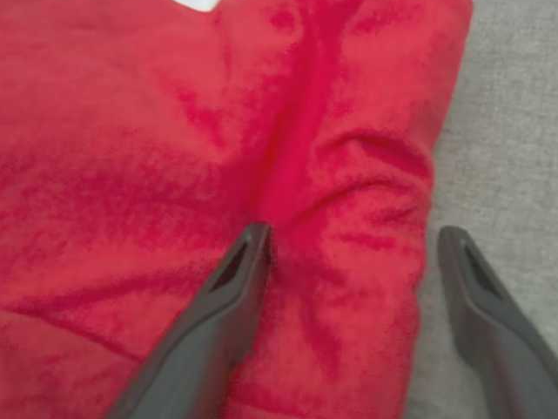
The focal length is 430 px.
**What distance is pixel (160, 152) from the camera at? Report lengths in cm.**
10.1 centimetres.

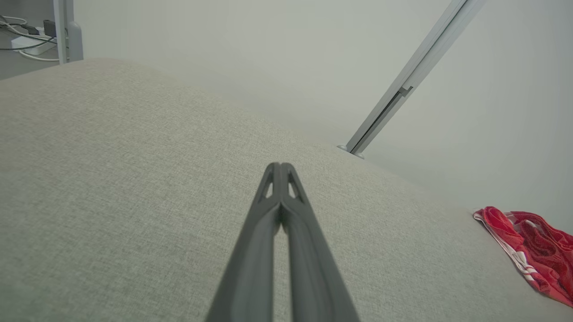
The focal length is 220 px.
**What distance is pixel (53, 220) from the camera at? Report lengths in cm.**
16.1 centimetres.

